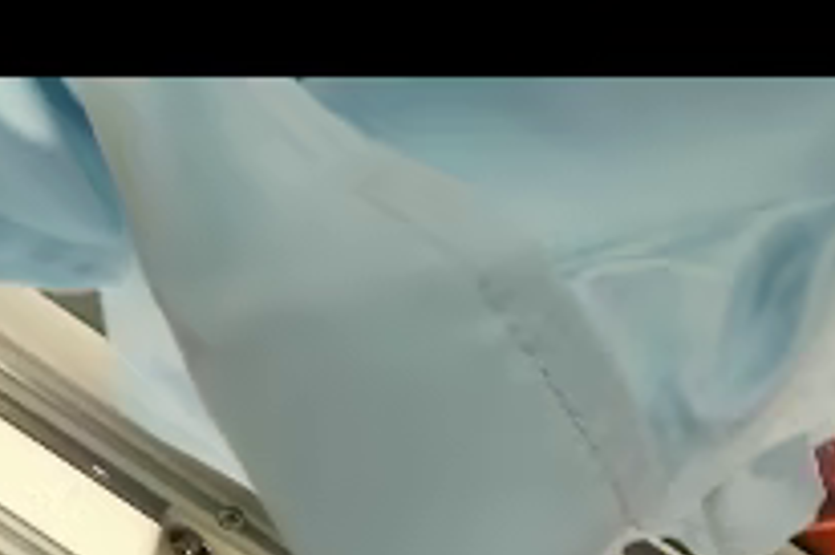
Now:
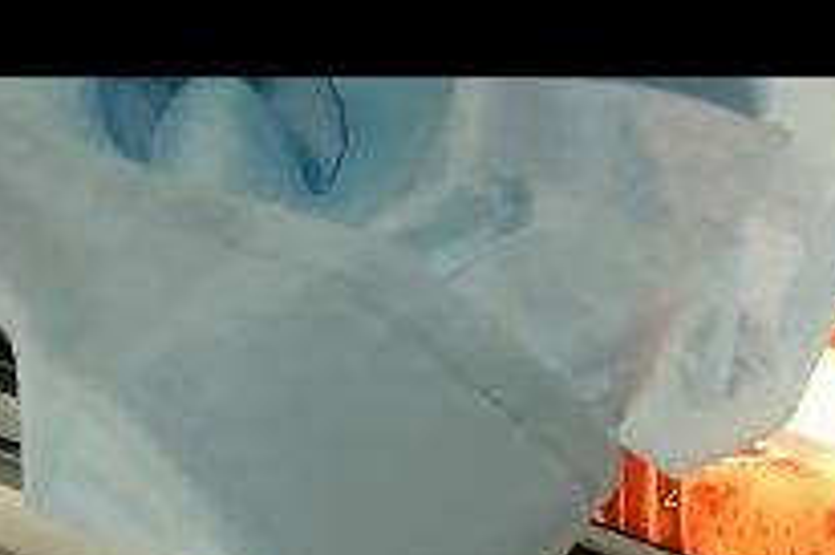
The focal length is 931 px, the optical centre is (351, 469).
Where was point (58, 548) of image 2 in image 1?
[112, 400]
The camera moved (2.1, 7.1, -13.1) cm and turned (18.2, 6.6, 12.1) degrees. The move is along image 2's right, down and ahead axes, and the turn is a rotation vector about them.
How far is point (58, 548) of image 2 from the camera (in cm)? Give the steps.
Match in image 1: (112, 400)
Lens distortion: small
Without the rotation = (112, 400) rotated by (-18.2, -6.6, -12.1) degrees = (5, 771)
Shift in y = 771 − 548 = 223 px
Pixels from centre = 771 − 469 = 302 px
Depth = (focal length × move down − pixels from centre × move ahead) ÷ shift = (931 × 7.1 − 302 × (-13.1)) ÷ 223 = (6610.1 − (-3956.2)) ÷ 223 = 10566.3 ÷ 223 = 47.4 cm
